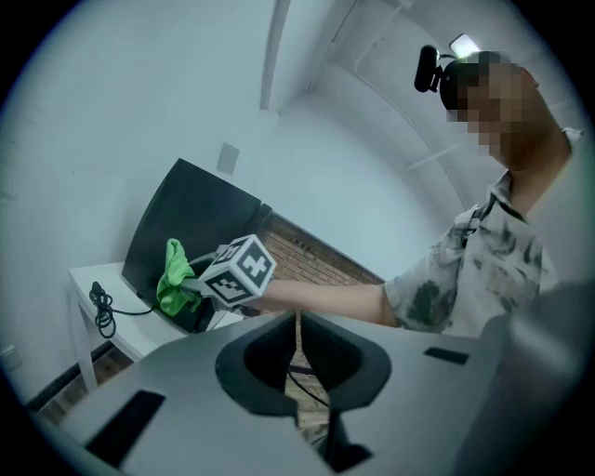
Taking the point at <211, 265> as the closer one, how much farther is the point at <194, 192>, in cm? 17.4
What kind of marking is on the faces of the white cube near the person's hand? The cube's faces carry black-and-white square marker patterns, like printed tracking tags.
Measure the point at <357, 219> to the cloth seen at <174, 277>, straight line. Measure in cm. 146.2
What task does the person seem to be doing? The person seems to be wiping or handling something by the dark panel with a green cloth.
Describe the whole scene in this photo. A fisheye view over a gripper's dark jaws shows a person in a patterned short-sleeved shirt reaching out across a room with pale walls. Near the end of their arm are a cube with printed markers and a bright green cloth, in front of a large dark panel. A white table with a coiled black cable stands at the left, and the person's face is blurred out.
Which is at less depth: the point seen at <191, 223> or the cloth seen at <174, 277>? cloth
Which is more close to camera, the point at <224, 151> or the point at <295, 297>? point at <295, 297>
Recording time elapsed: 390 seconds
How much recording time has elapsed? The elapsed recording time is 390 seconds.
